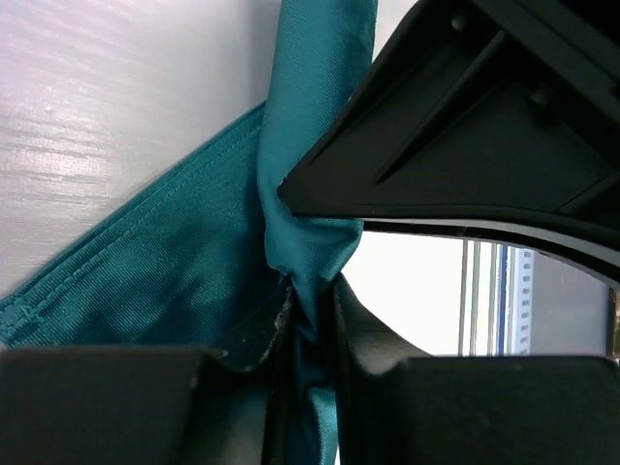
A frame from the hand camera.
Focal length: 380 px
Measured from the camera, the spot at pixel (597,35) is 7 centimeters away.
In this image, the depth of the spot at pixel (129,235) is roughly 11 centimeters.
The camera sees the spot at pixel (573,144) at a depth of 8 centimeters.
